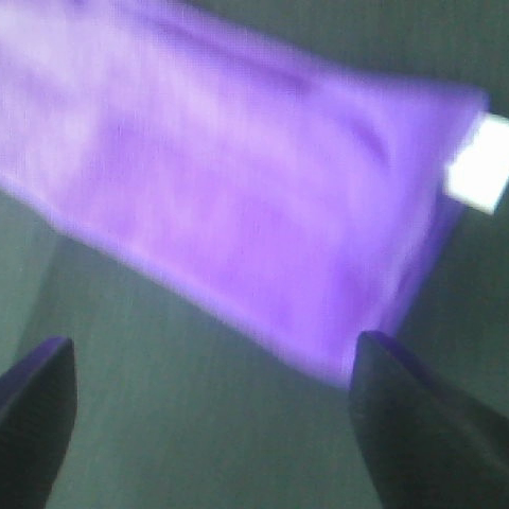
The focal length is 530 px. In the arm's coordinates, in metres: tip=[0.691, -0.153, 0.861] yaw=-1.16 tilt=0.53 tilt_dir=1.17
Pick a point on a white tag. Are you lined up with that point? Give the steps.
White tag: pixel (479, 172)
Going straight down, the gripper lands at: (305, 311)
Gap right in the picture ~ 0.067 m
Gap up in the picture ~ 0.058 m
Picture right, in the arm's axes = (cos(yaw), sin(yaw)) = (cos(-1.16), sin(-1.16)) = (0.399, -0.917)
Picture up, in the arm's axes = (-sin(yaw), cos(yaw)) = (0.917, 0.399)
Move = gap right * picture right + gap up * picture up = 0.067 * (0.399, -0.917) + 0.058 * (0.917, 0.399) = (0.080, -0.038) m
Target = tip + move = (0.691, -0.153) + (0.080, -0.038) = (0.771, -0.191) m
Length of the move = sqrt(0.080**2 + (-0.038)**2) = 0.089 m
Lined up (within 0.02 m)? 0.089 >= 0.02, so no
